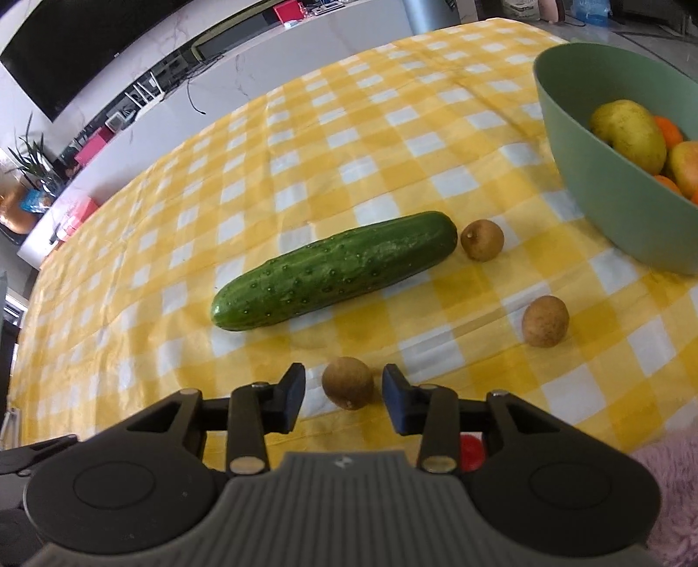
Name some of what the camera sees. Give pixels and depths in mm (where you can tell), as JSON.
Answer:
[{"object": "pink fuzzy cloth", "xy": [672, 489]}, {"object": "green bowl", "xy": [611, 192], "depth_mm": 112}, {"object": "green cucumber", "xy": [336, 271], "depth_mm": 174}, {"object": "white counter", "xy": [244, 66], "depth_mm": 1218}, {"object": "red cherry tomato", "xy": [472, 452]}]

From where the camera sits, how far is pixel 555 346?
143mm

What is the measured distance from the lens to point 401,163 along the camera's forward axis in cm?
24.5

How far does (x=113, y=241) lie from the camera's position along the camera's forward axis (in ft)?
1.258

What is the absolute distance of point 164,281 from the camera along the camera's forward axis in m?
0.280

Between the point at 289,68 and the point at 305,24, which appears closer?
the point at 305,24

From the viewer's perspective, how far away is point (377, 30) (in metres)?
1.182

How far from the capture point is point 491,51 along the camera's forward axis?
0.994 ft

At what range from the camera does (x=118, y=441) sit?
5.4 centimetres

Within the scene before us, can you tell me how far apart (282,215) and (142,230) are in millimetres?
222

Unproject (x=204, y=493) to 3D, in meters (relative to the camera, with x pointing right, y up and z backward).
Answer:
(-0.025, -0.035, -0.046)

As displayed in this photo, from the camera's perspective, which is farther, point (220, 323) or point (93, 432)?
point (93, 432)

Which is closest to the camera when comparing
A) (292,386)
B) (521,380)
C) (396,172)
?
(292,386)

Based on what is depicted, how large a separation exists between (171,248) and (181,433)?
11.36 inches

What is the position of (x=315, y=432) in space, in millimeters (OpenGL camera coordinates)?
(-16, -75, -167)

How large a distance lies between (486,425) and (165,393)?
0.742 ft

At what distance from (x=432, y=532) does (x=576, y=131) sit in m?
0.164

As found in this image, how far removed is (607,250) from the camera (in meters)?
0.150
